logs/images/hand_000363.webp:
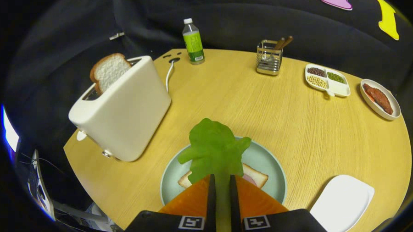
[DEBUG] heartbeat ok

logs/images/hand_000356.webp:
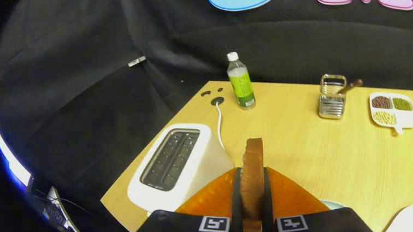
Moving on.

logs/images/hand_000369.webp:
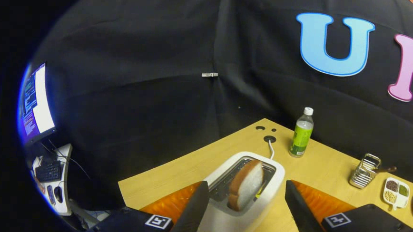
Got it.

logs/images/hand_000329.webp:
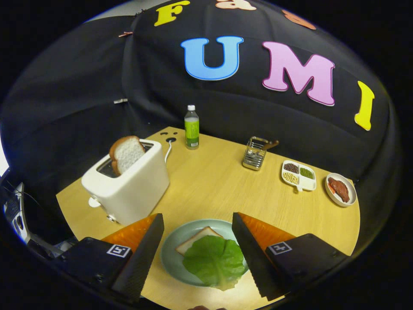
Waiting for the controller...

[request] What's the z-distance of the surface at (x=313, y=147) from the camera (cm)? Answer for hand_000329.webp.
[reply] 55.8
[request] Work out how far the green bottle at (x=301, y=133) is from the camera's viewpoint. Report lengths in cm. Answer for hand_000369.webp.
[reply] 45.2
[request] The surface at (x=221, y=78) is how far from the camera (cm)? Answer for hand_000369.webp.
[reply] 94.0
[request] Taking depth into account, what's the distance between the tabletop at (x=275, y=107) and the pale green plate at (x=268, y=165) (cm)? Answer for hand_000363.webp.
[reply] 17.9
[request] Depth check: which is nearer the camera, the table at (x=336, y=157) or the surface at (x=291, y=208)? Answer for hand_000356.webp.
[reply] surface at (x=291, y=208)
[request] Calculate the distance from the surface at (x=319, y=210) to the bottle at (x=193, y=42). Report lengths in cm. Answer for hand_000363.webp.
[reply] 64.4
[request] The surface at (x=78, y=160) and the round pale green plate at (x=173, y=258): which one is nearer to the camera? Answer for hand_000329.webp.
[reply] round pale green plate at (x=173, y=258)
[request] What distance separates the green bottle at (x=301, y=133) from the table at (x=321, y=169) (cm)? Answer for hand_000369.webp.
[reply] 17.9
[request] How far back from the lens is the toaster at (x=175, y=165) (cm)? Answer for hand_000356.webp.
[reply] 28.6
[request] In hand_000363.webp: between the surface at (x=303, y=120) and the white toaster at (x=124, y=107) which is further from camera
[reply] surface at (x=303, y=120)
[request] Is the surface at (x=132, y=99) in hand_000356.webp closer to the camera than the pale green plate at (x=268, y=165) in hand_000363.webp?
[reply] No
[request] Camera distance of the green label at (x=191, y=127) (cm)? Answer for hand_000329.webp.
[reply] 58.0
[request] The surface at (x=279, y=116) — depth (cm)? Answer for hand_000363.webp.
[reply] 31.6
